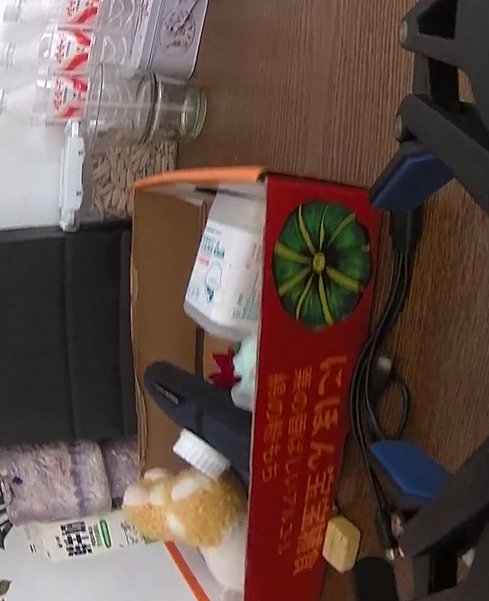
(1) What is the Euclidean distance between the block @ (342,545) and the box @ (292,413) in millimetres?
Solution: 104mm
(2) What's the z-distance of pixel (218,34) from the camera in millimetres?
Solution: 373mm
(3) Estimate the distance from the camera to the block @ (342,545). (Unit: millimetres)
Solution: 232mm
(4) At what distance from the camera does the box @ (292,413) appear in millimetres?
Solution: 206mm
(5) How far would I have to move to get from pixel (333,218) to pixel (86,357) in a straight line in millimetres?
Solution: 378mm
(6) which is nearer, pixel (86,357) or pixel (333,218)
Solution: Pixel (333,218)
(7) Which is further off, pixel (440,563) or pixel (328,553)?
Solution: Pixel (328,553)
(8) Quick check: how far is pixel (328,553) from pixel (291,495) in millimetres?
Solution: 66mm
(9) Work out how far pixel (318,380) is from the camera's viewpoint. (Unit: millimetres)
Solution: 211mm
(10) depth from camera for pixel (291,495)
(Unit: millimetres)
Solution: 220mm
